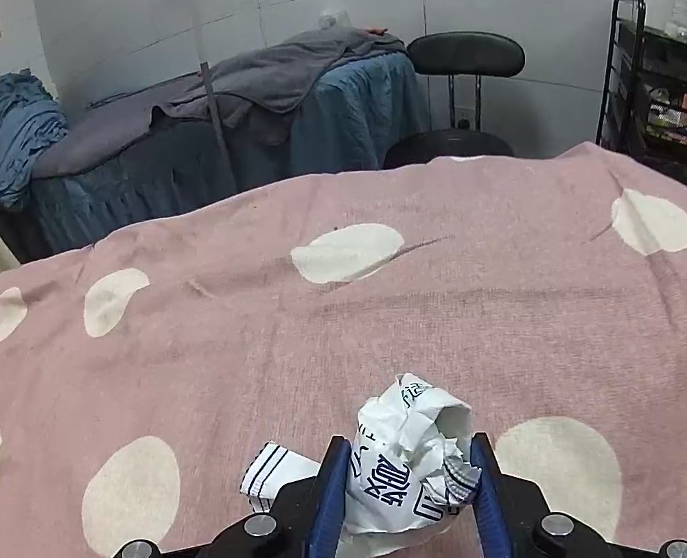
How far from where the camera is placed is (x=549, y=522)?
66 mm

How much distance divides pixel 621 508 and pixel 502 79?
4.054ft

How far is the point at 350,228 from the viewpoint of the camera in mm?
281

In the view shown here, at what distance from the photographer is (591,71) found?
3.072ft

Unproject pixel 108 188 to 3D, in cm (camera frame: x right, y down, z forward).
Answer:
(-64.8, -26.5, 101.3)

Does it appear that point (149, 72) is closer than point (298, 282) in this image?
No

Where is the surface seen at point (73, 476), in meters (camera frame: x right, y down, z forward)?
(-0.164, 0.104, 0.190)

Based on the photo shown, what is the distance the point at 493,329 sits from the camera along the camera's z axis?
188 millimetres

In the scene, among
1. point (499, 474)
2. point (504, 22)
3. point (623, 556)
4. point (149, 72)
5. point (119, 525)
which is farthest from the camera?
point (149, 72)

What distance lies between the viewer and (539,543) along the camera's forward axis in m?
0.06

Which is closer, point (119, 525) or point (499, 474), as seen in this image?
point (499, 474)

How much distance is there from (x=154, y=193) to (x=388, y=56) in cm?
64.5

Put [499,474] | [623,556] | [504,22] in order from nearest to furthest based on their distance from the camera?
[623,556] < [499,474] < [504,22]

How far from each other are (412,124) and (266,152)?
19.08 inches

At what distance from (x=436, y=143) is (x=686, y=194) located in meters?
0.84

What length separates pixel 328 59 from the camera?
80.4cm

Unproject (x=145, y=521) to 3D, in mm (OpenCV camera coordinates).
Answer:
(-99, 108, 159)

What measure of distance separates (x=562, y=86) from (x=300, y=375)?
1.20 meters

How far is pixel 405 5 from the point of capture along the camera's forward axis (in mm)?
1077

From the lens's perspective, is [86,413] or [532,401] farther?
[86,413]

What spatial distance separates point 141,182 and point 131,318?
2.610 ft

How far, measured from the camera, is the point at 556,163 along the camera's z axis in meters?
0.28

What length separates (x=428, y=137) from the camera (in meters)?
1.06
